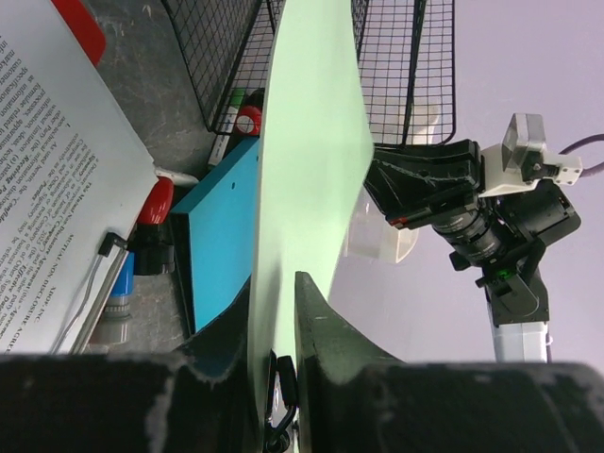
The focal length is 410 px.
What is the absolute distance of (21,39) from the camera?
160 mm

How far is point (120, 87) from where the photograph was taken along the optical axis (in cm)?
29.3

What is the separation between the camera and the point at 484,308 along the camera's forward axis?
0.855m

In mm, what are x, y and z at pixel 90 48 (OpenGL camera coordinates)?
(-109, 92, -204)

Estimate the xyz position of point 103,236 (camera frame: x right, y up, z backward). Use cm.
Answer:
(-12.2, -0.6, -24.4)

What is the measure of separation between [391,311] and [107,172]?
2.508ft

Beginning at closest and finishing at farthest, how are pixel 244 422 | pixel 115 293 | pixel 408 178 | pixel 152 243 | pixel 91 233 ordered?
1. pixel 244 422
2. pixel 91 233
3. pixel 115 293
4. pixel 152 243
5. pixel 408 178

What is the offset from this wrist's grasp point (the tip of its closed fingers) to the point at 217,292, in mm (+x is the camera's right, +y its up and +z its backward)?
(-90, -57, -321)

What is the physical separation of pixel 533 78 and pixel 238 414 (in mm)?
973

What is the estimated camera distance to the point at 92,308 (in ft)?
0.799

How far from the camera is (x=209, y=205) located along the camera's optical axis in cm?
39.6

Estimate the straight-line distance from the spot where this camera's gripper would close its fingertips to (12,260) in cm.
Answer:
13.1

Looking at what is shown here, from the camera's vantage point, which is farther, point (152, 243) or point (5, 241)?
point (152, 243)

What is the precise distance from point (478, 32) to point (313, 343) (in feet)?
3.178

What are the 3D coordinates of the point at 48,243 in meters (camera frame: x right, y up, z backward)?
(-0.130, -0.009, -0.202)

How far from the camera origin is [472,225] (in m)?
0.430

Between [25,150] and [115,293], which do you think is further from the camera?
[115,293]

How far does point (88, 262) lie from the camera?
0.236m

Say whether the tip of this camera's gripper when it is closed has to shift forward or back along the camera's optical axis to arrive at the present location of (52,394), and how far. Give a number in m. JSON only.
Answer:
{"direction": "back", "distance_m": 0.118}

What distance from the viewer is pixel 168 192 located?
0.313 metres

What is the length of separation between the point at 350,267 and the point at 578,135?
524 mm

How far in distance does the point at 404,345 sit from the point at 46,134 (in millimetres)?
842

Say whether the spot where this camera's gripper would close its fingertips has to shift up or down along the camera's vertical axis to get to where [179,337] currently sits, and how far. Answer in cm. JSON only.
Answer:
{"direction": "down", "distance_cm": 10.1}

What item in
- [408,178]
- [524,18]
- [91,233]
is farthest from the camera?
[524,18]

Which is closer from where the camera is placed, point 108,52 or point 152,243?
point 108,52

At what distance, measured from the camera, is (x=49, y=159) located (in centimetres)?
19.1

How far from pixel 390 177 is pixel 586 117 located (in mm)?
639
